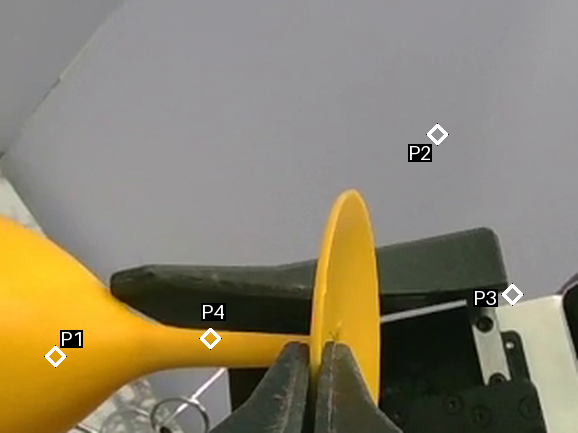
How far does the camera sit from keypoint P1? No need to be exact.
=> I'd say 0.14 metres.
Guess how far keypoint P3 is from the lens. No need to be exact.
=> It's roughly 0.74 metres from the lens.
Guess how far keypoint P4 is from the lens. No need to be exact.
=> Depth: 0.16 metres.
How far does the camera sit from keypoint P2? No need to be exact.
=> I'd say 0.77 metres.
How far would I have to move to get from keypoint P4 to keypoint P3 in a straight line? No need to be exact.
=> I get 0.64 metres.
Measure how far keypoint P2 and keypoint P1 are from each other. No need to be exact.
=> 0.67 metres
